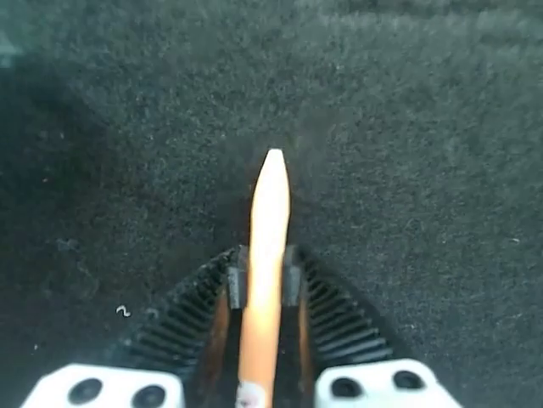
Say how far the surface at (411,188) is from the surface at (450,220). Answer in a sentence.
Measured in 3D, the distance from the surface at (411,188) to the surface at (450,220) is 2.0 centimetres.
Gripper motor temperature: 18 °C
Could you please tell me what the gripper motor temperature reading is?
The gripper motor temperature is 18 °C.
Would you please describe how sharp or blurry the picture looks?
The picture looks rather soft and slightly blurry overall.
What depth would a depth sensor at the camera report for the surface at (450,220)? Answer in a sentence.
The camera depth at the surface at (450,220) is 14.1 centimetres.
Now find how far the spot located at (267,229) is from the surface at (265,106). Answer in a sentence.
The distance separating the surface at (265,106) and the spot located at (267,229) is roughly 4.2 centimetres.
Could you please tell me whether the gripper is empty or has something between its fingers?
Something between its fingers
Need depth of the spot located at (267,229) from the camera. Answer in a sentence.
Measured from the camera, the spot located at (267,229) is 13.0 centimetres away.
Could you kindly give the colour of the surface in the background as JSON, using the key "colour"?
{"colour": "black"}
